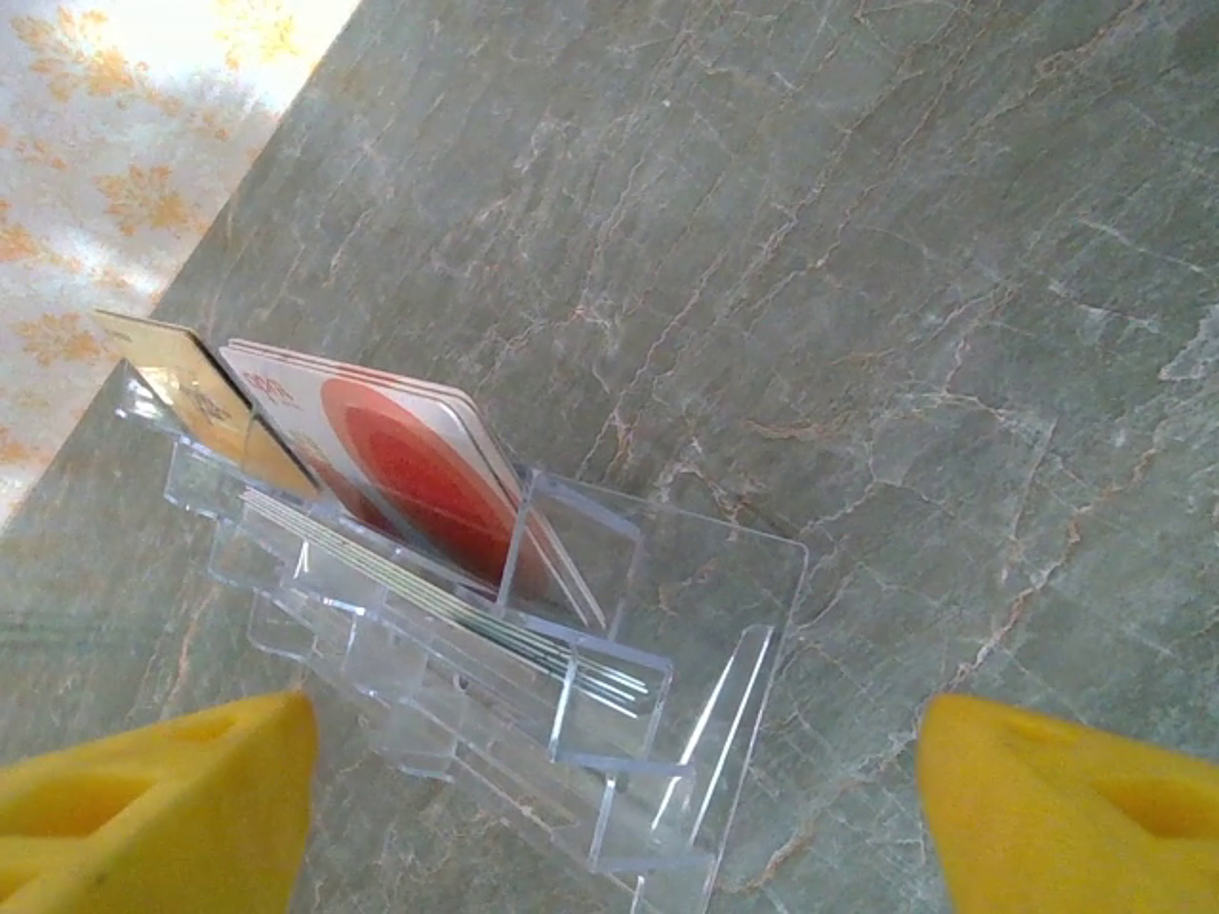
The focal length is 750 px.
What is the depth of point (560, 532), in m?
0.120
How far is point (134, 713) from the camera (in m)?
0.407
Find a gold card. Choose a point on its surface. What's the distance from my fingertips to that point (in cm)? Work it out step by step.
Where the fingertips would meet: at (620, 730), depth: about 9.3 cm
Gold card: at (166, 353), depth: about 19.2 cm
Forward = object depth - fingertip depth = 19.2 - 9.3 = 9.9 cm
Right of the fingertips: about -11.7 cm
Down from the fingertips: about -6.1 cm
Total distance = sqrt(forward^2 + right^2 + down^2) = sqrt(9.9^2 + (-11.7)^2 + (-6.1)^2) = 16.5 cm
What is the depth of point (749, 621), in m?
0.191
